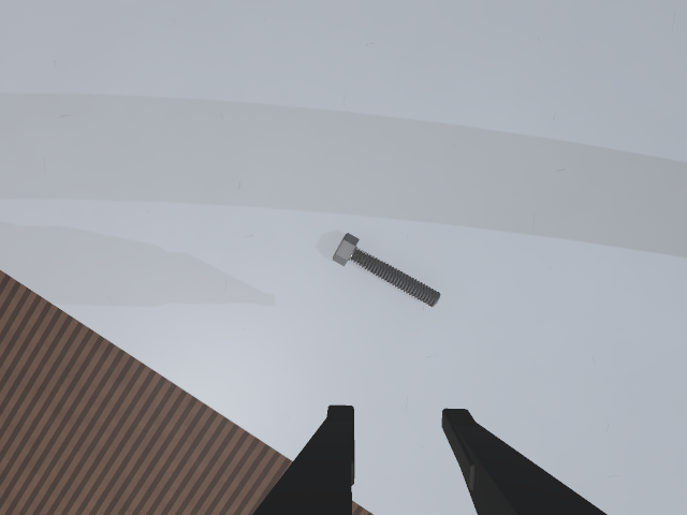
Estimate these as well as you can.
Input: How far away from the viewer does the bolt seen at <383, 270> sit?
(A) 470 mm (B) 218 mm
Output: B
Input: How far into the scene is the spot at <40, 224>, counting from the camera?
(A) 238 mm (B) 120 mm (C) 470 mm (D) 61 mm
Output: A
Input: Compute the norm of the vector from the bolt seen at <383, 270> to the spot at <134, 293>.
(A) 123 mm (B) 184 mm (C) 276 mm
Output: B
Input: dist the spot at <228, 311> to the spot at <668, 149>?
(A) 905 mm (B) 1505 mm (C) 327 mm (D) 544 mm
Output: C
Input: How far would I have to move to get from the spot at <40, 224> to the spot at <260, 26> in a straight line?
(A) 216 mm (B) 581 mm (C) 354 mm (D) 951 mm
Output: A
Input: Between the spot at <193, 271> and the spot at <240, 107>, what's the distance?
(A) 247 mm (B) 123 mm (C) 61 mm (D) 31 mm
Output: B
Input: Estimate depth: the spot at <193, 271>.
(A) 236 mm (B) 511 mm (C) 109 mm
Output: A
